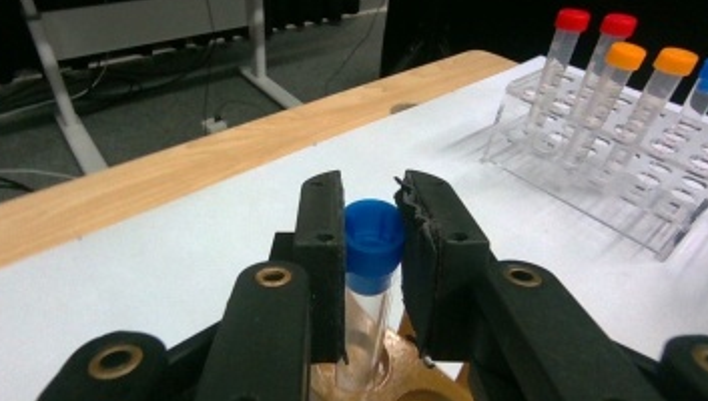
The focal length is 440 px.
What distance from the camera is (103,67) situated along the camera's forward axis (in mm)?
1796

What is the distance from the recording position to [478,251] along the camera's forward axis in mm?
76

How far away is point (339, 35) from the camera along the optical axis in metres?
2.394

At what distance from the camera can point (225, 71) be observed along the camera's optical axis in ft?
6.316

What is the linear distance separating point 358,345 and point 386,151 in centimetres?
30.1

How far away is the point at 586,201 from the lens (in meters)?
0.356

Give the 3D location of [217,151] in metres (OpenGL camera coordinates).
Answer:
(-0.130, 0.047, -0.406)

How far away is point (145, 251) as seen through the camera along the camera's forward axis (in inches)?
10.92

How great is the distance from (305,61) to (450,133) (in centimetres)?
179.3

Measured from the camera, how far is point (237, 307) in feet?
0.206

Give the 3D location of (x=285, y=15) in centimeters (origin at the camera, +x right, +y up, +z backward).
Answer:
(-36.5, 98.7, -228.4)

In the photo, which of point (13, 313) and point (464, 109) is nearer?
point (13, 313)

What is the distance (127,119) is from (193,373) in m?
1.724

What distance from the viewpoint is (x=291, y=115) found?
1.545ft

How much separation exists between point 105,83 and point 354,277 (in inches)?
79.05

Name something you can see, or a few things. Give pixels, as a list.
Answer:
- clear acrylic rack (630, 167)
- clear plastic tube (368, 295)

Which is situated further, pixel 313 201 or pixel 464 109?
pixel 464 109

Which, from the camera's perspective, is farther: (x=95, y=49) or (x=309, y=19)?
(x=309, y=19)
